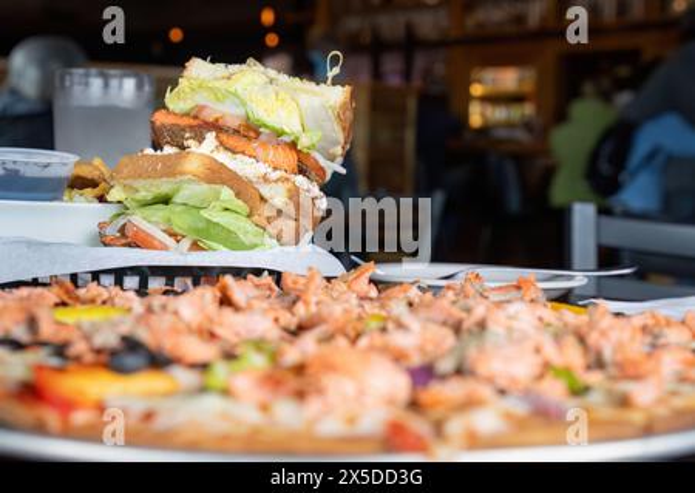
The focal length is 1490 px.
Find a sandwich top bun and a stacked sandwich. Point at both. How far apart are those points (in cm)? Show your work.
Sandwich top bun: at (271, 104), depth ≈ 84.9 cm
Stacked sandwich: at (233, 161), depth ≈ 84.0 cm
Difference across the image ≈ 3.9 cm
Depth difference = 84.9 - 84.0 = 0.9 cm
Straight-line distance = sqrt(difference across the image^2 + depth difference^2) = sqrt(3.9^2 + 0.9^2) = 4.0 cm
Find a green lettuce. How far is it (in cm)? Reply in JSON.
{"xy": [193, 212], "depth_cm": 80.2}
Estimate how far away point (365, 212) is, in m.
0.880
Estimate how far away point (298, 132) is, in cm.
86.1
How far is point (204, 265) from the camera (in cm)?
76.4
